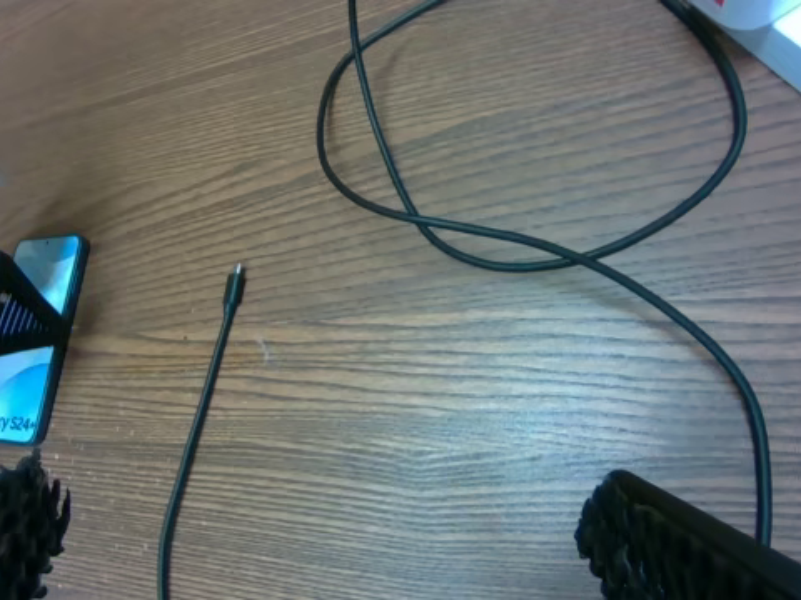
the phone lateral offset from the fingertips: left 23.2 cm
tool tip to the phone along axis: 26.0 cm
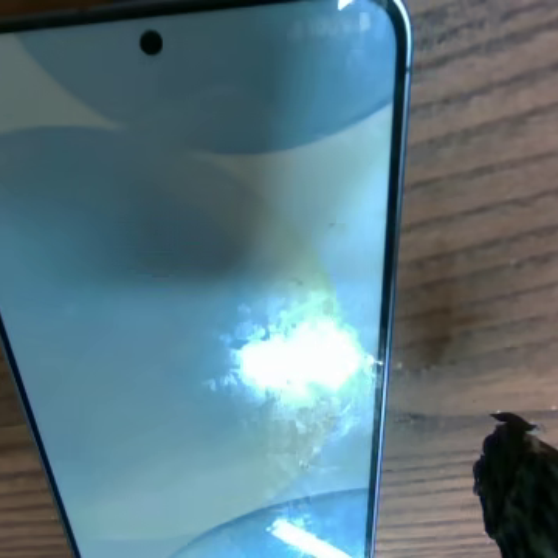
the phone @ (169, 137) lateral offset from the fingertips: left 0.6 cm
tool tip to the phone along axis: 1.1 cm
